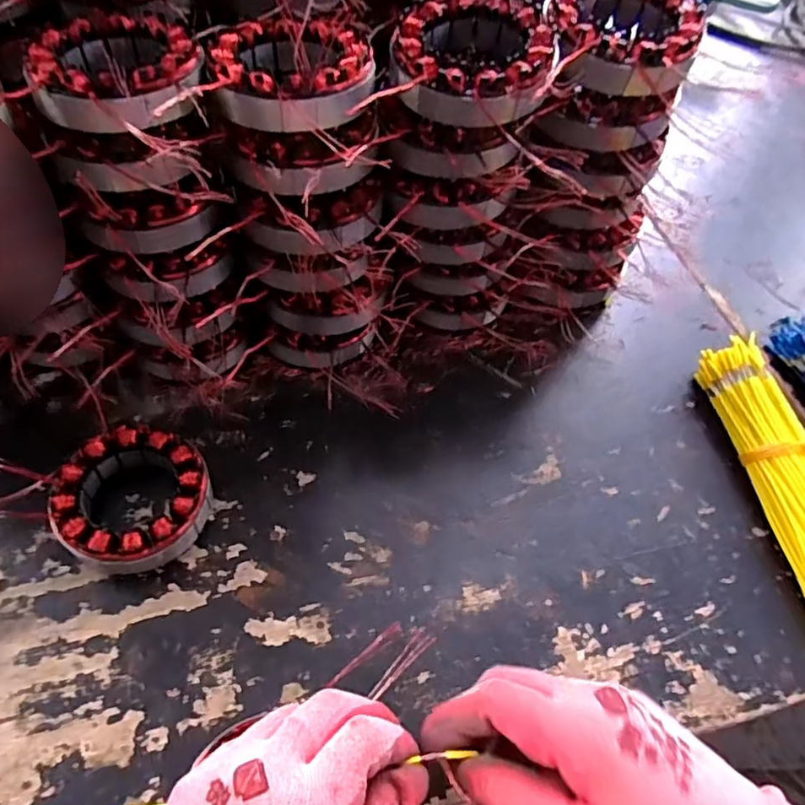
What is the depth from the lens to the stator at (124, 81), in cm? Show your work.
Opposite edges: (23, 74), (201, 74)
Physical size across the view ≈ 9.1 cm
Apparent size = 201 − 23 = 178 px
Focal length ≈ 600 px
Distance = focal length × physical size ÷ apparent size = 600 × 9.1 ÷ 178 = 30.7 cm
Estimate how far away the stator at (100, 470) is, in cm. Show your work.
Opposite edges: (47, 497), (213, 497)
Physical size across the view ≈ 9.8 cm
Apparent size = 213 − 47 = 166 px
Distance = focal length × physical size ÷ apparent size = 600 × 9.8 ÷ 166 = 35.4 cm
